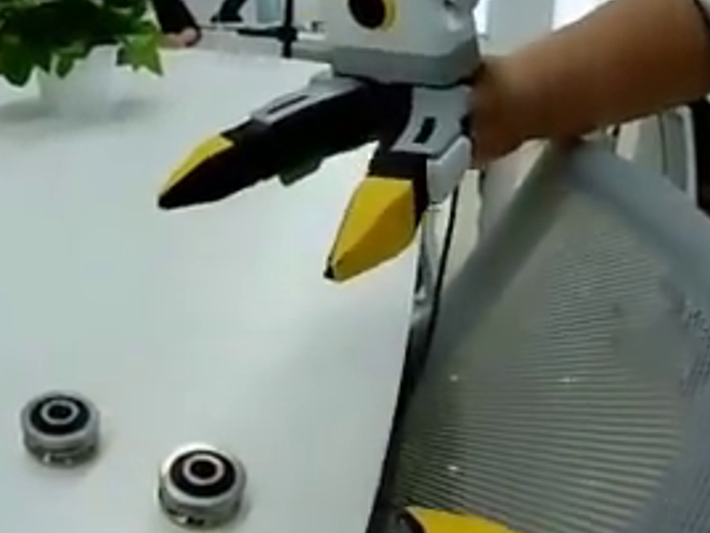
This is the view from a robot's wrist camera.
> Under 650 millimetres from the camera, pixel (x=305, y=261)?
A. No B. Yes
B. Yes
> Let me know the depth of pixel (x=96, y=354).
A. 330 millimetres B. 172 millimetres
A. 330 millimetres
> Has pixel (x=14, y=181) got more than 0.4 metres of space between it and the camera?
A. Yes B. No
A. Yes
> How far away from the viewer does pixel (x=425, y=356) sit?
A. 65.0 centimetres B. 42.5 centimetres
B. 42.5 centimetres
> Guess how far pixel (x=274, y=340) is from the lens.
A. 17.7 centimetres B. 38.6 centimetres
B. 38.6 centimetres
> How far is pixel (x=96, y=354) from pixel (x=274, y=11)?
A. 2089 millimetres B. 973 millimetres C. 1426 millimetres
A. 2089 millimetres
